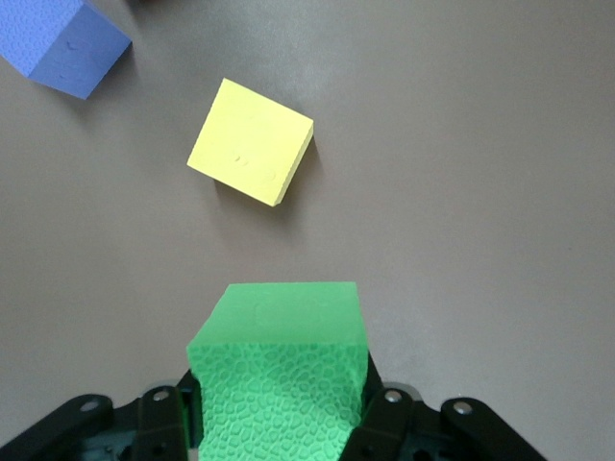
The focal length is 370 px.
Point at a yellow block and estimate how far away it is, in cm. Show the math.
Pixel: (252, 142)
Endpoints: (230, 186), (271, 99)
Span in the image = √((271 − 230)² + (186 − 99)²) = 96 px
Physical span ≈ 6.1 cm
Depth = focal length × physical span / span in the image = 370 × 6.1 / 96 = 23.5 cm
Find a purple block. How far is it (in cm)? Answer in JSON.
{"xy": [65, 46], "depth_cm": 24.0}
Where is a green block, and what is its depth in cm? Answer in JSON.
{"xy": [280, 370], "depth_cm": 11.7}
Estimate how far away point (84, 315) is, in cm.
31.6
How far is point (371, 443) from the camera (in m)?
0.086
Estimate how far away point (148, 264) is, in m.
0.309
